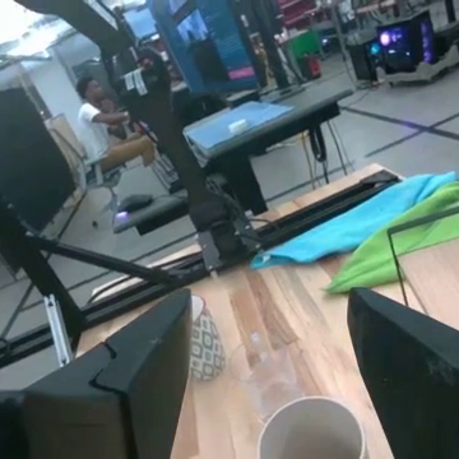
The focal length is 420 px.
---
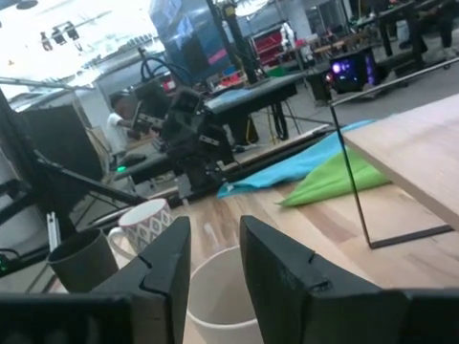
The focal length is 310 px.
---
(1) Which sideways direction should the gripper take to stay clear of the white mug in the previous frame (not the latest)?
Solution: Left
